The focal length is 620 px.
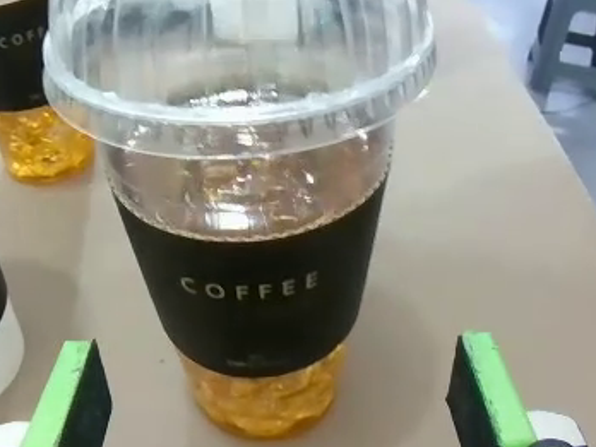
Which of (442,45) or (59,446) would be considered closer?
(59,446)

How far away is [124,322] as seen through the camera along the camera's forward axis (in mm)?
258

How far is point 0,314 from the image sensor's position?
21.7cm

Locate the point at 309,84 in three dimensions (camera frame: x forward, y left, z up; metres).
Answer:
(0.110, -0.002, 0.025)

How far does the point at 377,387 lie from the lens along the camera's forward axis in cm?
23.4

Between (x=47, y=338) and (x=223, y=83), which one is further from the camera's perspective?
(x=47, y=338)

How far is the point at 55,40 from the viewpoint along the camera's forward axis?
123mm

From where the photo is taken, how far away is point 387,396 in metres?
0.230

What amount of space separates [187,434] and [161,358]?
3.8cm

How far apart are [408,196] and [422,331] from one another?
89mm

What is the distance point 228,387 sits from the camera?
18.9cm

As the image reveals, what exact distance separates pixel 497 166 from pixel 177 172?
0.257 metres

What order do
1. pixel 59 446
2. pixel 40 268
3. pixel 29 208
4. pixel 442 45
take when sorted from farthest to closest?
pixel 442 45 > pixel 29 208 > pixel 40 268 > pixel 59 446

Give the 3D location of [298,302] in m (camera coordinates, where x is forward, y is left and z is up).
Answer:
(0.156, 0.000, -0.020)

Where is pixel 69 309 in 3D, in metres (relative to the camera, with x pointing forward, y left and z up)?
(0.263, 0.102, -0.039)

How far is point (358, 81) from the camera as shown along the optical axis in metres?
0.114

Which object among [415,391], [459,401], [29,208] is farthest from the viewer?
[29,208]

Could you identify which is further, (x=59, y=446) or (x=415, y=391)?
(x=415, y=391)

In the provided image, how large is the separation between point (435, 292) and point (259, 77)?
18.4 cm

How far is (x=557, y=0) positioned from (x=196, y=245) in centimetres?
218.1

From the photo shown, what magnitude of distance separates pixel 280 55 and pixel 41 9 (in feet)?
0.665

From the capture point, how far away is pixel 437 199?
317mm

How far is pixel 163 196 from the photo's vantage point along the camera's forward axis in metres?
0.129
